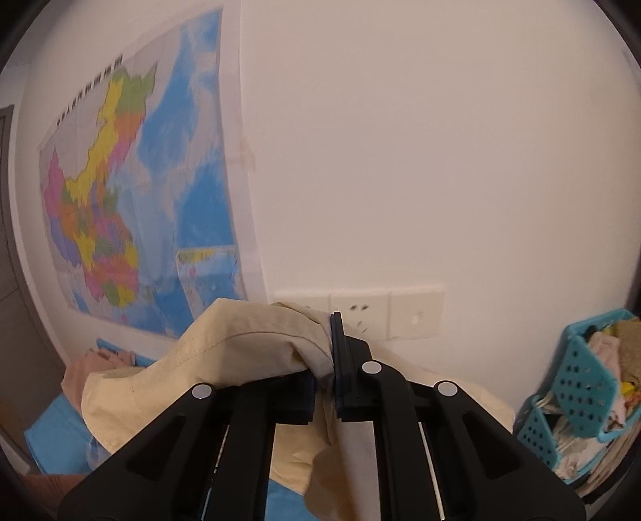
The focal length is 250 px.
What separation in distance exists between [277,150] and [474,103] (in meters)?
0.257

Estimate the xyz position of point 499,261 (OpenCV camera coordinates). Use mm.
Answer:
(242, 3, 274)

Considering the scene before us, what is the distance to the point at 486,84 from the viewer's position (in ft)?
0.669

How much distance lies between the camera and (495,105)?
0.696 feet

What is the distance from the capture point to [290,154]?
0.911 feet

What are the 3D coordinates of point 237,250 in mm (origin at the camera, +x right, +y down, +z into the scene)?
(-117, -12, 330)

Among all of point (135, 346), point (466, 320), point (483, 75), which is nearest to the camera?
point (483, 75)

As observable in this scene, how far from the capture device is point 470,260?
0.283m

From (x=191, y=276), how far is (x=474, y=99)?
0.477 metres

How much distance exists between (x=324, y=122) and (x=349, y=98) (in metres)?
0.042

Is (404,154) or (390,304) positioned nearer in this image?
(404,154)

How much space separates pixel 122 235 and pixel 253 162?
316 mm

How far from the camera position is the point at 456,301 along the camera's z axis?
11.85 inches

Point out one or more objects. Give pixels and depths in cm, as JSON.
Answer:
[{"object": "wall", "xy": [440, 160], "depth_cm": 25.3}]

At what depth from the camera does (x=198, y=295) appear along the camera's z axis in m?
0.367

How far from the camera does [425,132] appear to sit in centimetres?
24.6

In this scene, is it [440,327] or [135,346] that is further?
[135,346]

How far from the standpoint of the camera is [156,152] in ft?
0.969
